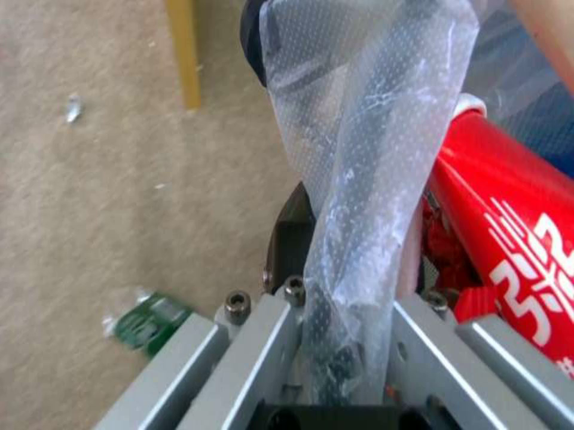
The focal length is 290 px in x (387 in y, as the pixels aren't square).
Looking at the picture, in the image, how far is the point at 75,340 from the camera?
0.361 metres

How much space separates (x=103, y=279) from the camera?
385 mm

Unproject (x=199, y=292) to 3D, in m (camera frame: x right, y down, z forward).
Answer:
(-0.118, 0.077, 0.395)

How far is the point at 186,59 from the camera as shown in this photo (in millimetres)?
405

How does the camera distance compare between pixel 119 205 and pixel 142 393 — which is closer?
pixel 142 393

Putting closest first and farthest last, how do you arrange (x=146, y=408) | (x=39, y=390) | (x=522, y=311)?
(x=146, y=408)
(x=522, y=311)
(x=39, y=390)

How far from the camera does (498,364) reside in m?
0.071

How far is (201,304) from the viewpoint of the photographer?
39.2 cm

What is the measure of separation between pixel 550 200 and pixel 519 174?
10 millimetres

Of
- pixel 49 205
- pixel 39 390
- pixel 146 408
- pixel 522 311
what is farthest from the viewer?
pixel 49 205

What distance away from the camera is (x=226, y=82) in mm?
505

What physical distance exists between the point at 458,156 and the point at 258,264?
1.103 feet

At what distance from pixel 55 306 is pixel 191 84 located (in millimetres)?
291

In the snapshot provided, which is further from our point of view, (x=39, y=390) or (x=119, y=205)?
(x=119, y=205)

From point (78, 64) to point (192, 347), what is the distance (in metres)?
0.563

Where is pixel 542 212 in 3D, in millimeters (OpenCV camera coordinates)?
(79, -1, 89)

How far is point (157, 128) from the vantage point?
46.1cm

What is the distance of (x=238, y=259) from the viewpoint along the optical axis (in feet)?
1.360

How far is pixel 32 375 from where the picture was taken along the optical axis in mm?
344

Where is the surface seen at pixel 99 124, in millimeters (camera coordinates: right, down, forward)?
(-292, -109, 451)

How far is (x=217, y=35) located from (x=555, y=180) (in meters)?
0.547

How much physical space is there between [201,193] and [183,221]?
40 millimetres

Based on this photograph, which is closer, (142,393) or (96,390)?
(142,393)
